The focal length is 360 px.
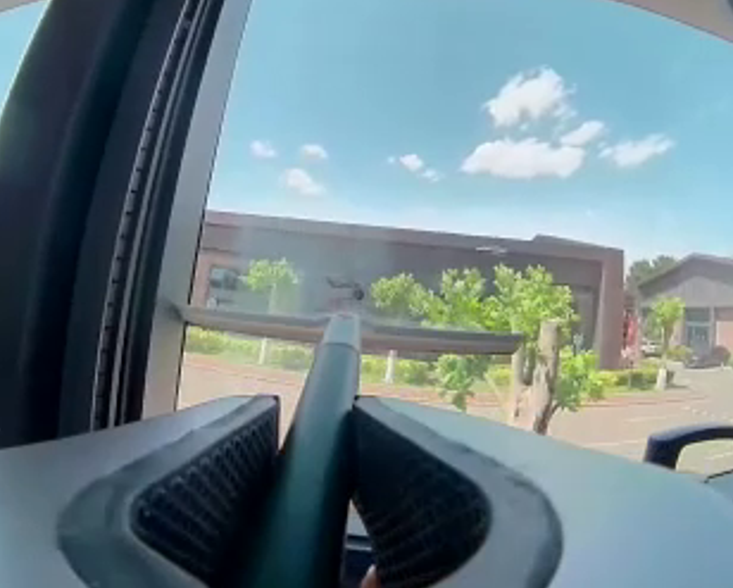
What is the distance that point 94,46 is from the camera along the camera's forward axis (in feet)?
0.53

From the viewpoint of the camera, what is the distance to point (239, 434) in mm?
89

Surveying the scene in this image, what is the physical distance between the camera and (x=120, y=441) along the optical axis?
0.07 meters

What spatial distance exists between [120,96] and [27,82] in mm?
77

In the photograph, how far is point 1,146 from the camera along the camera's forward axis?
156 mm

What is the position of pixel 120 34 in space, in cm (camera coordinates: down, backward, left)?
(-17.2, -16.9, 16.7)

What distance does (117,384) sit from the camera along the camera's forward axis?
0.20 metres

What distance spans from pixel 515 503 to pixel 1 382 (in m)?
0.27

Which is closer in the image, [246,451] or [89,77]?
[246,451]

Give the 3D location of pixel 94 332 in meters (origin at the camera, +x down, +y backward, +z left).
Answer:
(0.030, -0.185, 0.163)

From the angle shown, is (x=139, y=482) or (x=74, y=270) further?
(x=74, y=270)

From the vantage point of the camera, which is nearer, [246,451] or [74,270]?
[246,451]

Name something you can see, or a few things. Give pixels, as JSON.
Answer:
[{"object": "squeegee", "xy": [305, 548]}]

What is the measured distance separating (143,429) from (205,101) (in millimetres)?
251

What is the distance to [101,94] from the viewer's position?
171 millimetres

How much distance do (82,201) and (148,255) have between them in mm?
56

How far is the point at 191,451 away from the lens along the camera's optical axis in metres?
0.07

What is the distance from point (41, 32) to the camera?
0.510 feet
